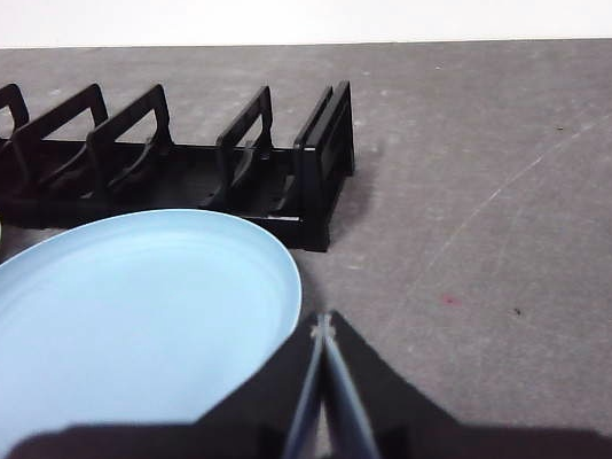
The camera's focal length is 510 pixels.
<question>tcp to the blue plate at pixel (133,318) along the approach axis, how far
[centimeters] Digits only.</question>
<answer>15.7</answer>
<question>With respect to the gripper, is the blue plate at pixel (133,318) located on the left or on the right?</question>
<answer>left</answer>
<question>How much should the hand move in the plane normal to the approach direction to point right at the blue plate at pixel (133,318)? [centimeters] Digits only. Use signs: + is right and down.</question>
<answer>(-11.5, 9.5)</answer>
